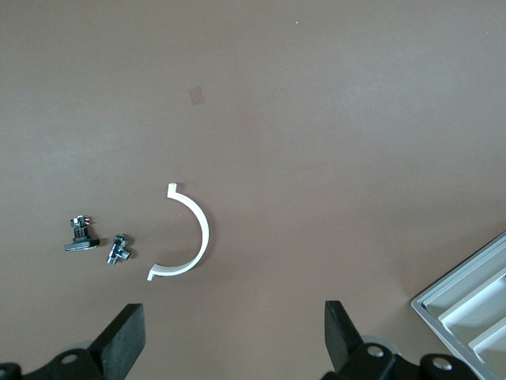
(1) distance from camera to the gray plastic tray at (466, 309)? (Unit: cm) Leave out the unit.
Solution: 50.3
